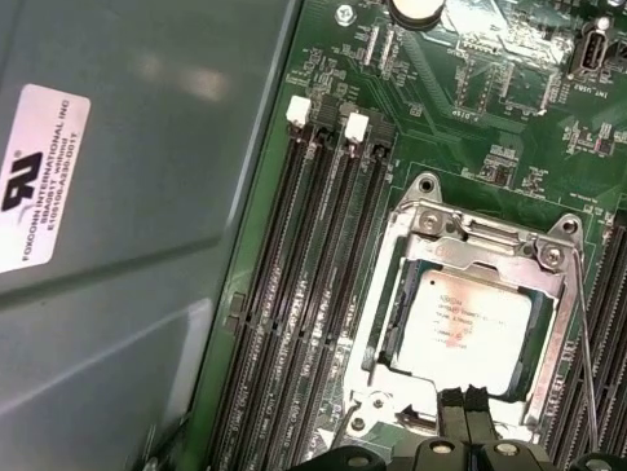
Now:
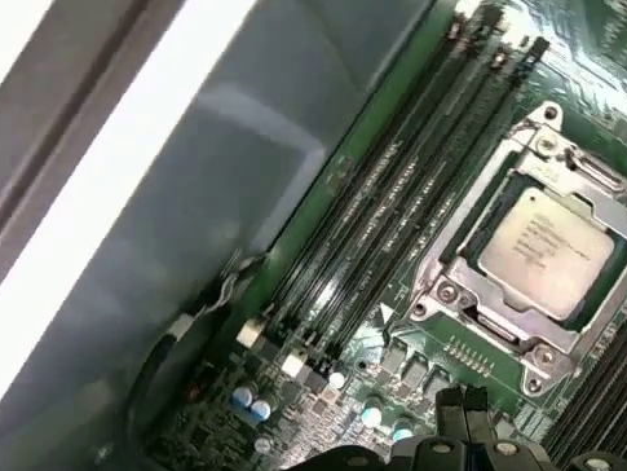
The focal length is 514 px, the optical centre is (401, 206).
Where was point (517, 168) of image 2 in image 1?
[408, 256]
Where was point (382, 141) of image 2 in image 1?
[264, 267]
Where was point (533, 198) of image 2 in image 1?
[433, 282]
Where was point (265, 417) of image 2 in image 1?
out of view
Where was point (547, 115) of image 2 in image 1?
[424, 188]
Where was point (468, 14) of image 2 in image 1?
[303, 117]
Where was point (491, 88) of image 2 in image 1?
[357, 178]
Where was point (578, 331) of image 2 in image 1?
[523, 400]
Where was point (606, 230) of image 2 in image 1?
[519, 289]
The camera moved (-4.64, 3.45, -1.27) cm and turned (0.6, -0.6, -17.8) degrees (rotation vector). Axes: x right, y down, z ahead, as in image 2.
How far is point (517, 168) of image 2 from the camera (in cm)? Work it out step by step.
Same point in image 1: (408, 256)
Lens distortion: small
Corrected for the turn = (408, 256) rotated by (-0.6, 0.6, 17.8) degrees = (397, 262)
Disparity in x = 397 − 517 = -120 px
Pixels from centre = 397 − 401 = -4 px
Depth = (focal length × move right − pixels from centre × move ahead) / disparity = (514 × (-4.64) − (-4) × (-1.27)) / (-120) = (-2384.96 − 5.08) / (-120) = -2390.04 / (-120) = 19.9 cm
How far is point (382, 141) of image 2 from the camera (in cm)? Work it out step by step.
Same point in image 1: (264, 267)
Lens distortion: small
Corrected for the turn = (264, 267) rotated by (-0.6, 0.6, 17.8) degrees = (257, 228)
Disparity in x = 257 − 382 = -125 px
Pixels from centre = 257 − 401 = -144 px
Depth = (focal length × move right − pixels from centre × move ahead) / disparity = (514 × (-4.64) − (-144) × (-1.27)) / (-125) = (-2384.96 − 182.88) / (-125) = -2567.84 / (-125) = 20.5 cm
